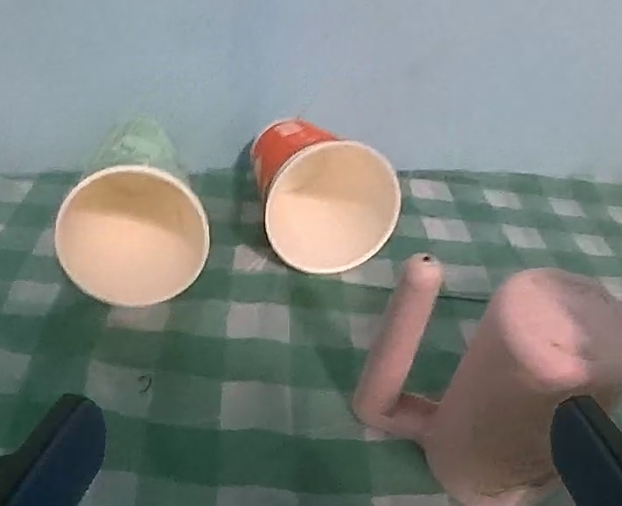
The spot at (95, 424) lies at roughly 100 millimetres from the camera.
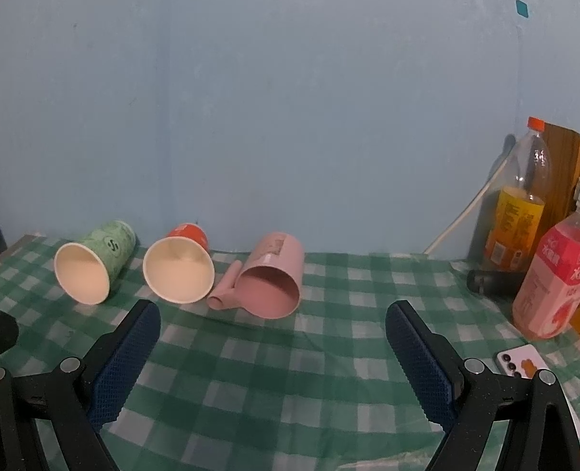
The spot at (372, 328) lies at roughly 328 millimetres from the camera.
